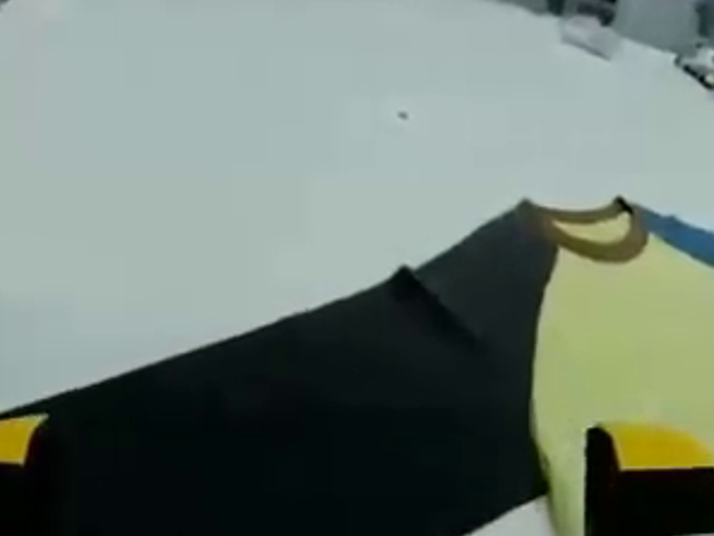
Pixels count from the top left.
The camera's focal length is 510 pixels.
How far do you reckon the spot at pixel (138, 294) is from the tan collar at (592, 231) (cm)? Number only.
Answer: 32.5
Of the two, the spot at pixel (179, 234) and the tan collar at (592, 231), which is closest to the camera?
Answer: spot at pixel (179, 234)
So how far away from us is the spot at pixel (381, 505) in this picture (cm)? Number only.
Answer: 19.5
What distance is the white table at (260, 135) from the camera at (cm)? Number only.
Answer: 38.3
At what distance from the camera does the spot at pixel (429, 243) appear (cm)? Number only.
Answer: 32.7
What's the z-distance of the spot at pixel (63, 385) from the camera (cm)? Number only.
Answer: 19.8
